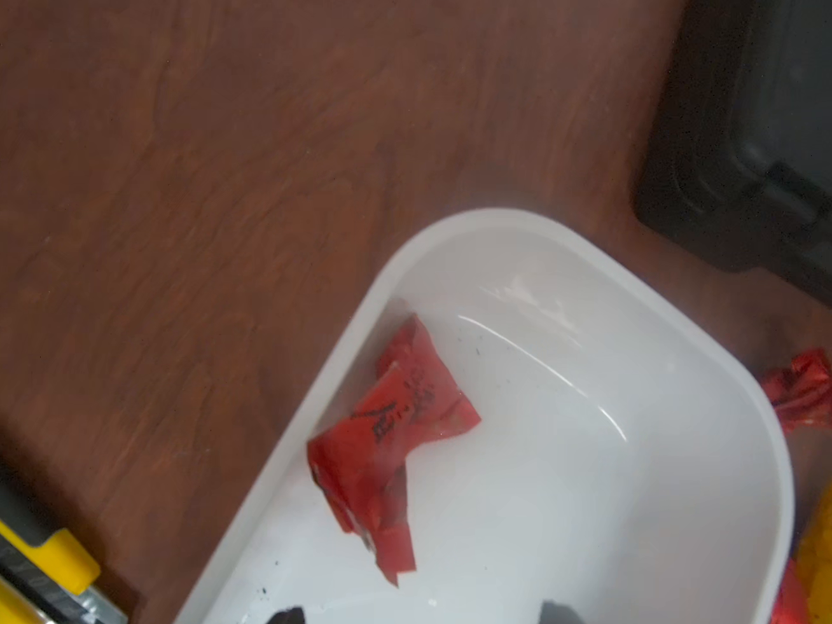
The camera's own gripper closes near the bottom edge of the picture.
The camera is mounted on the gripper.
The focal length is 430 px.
How big is the sideways gap from the hand to the yellow utility knife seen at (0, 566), and which way?
=> 14.3 centimetres to the left
How far does the TCP still need to travel forward to reach the level of the yellow utility knife?
=> 3.8 centimetres
Is 14 centimetres more than the distance from the fingertips to the red tea bag seen at (810, 396)? True or false?
=> False
